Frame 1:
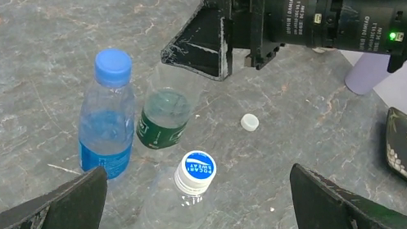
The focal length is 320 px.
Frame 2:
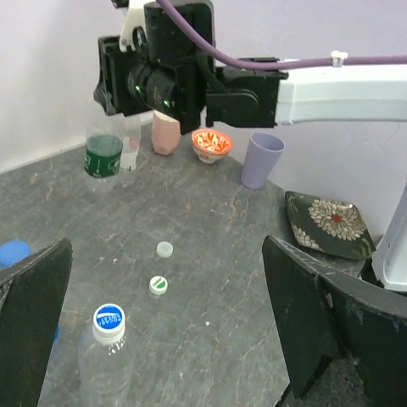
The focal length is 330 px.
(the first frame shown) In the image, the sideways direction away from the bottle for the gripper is right.
